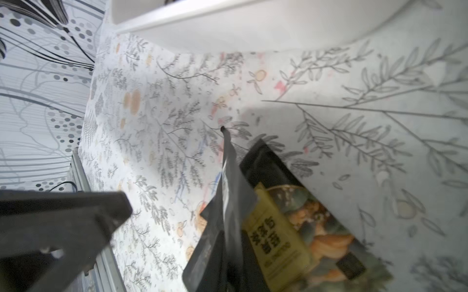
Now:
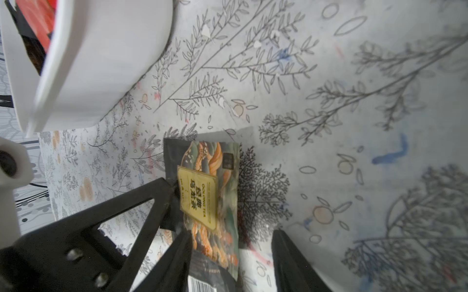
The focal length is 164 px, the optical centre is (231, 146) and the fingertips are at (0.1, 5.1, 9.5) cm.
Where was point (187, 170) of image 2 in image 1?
[272, 204]
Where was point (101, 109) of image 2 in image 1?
[201, 50]
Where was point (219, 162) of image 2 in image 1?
[335, 253]
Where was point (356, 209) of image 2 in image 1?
out of view
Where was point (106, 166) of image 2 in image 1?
[167, 100]
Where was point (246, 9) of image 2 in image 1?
out of view
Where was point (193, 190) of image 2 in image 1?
[266, 228]
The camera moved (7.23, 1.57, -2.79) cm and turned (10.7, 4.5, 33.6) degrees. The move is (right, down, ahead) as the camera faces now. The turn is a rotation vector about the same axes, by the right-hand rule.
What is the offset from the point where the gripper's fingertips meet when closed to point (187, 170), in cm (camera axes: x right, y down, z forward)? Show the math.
In image 1: (272, 204)
Lens distortion: small
With the camera's turn undone = (272, 204) rotated by (-10.7, -4.5, -33.6) degrees = (297, 206)
Disparity in x = 297 - 187 = 110 px
Pixels from centre = 297 - 231 = 66 px
Depth = (focal length × move right - pixels from centre × move ahead) / disparity = (164 × 7.23 - 66 × (-2.79)) / 110 = (1185.72 - (-184.14)) / 110 = 1369.86 / 110 = 12.5 cm
Right of the camera = (x - centre x) × depth / focal length = (187 - 231) × 12.5 / 164 = -3.4 cm
Down from the camera = (y - centre y) × depth / focal length = (170 - 146) × 12.5 / 164 = 1.8 cm
From the fingertips = (right, down, depth) - fingertips = (-3.4, 1.8, 12.5) - (0.1, 5.1, 9.5) = (-3.5, -3.3, 3.0) cm
Between the fingers? no
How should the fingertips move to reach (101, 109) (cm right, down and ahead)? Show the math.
In image 1: (201, 50)
Lens distortion: small
With the camera's turn undone = (201, 50) rotated by (-10.7, -4.5, -33.6) degrees = (153, 118)
Disparity in x = 153 - 101 = 52 px
Pixels from centre = 153 - 231 = -78 px
Depth = (focal length × move right - pixels from centre × move ahead) / disparity = (164 × 7.23 - (-78) × (-2.79)) / 52 = (1185.72 - 217.62) / 52 = 968.1 / 52 = 18.6 cm
Right of the camera ≈ -14.8 cm
Down from the camera ≈ -3.9 cm
From the fingertips = (right, down, depth) - fingertips = (-14.8, -3.9, 18.6) - (0.1, 5.1, 9.5) = (-14.9, -9.0, 9.1) cm
Between the fingers? no
